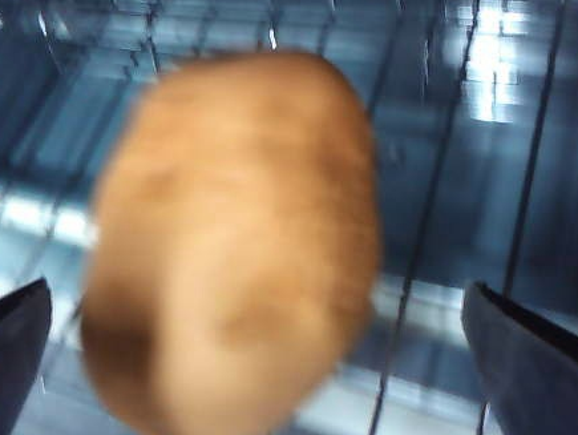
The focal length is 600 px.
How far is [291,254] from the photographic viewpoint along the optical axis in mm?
101

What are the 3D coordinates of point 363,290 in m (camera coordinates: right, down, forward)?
(0.014, 0.013, 0.112)

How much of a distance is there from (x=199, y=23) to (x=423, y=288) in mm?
153

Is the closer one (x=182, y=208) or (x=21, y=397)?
(x=21, y=397)

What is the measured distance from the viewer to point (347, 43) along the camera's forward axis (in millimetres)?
242

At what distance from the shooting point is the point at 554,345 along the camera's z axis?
85 mm

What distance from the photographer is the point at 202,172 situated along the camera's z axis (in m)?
0.105

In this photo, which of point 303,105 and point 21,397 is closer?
point 21,397

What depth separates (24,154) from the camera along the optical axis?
0.264 m

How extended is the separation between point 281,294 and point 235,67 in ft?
0.150

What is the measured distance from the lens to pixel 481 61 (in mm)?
224

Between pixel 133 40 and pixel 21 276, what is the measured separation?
0.115 metres

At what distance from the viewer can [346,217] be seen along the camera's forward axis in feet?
0.360

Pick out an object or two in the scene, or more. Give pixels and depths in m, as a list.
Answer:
- potato (231, 248): 0.100 m

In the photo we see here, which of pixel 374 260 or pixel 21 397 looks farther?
pixel 374 260

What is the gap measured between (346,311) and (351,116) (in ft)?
0.125

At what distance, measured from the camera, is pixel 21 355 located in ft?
0.302

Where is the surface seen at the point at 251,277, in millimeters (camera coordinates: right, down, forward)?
(-6, 10, 99)
